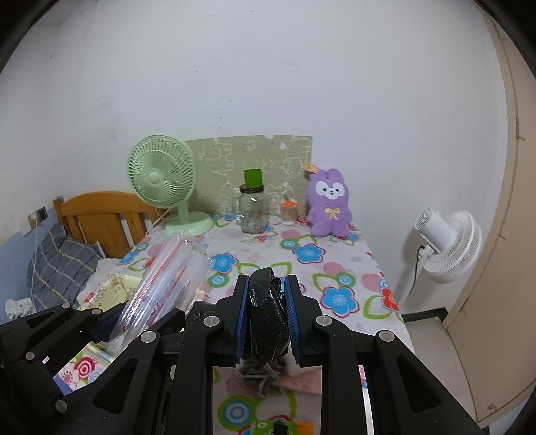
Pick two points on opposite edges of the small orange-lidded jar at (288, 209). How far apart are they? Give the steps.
Physical size ≈ 7.9 cm
Edge pixels: (288, 198), (288, 222)
Size in the image = 222 - 198 = 24 px
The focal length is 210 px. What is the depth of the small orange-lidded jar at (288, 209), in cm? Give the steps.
Depth = focal length * physical size / size in the image = 210 * 7.9 / 24 = 69.1 cm
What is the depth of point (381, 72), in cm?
46.0
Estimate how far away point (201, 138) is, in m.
0.639
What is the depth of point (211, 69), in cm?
51.6
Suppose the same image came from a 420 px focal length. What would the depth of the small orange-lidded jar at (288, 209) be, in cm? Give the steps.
Depth = focal length * physical size / size in the image = 420 * 7.9 / 24 = 138.2 cm
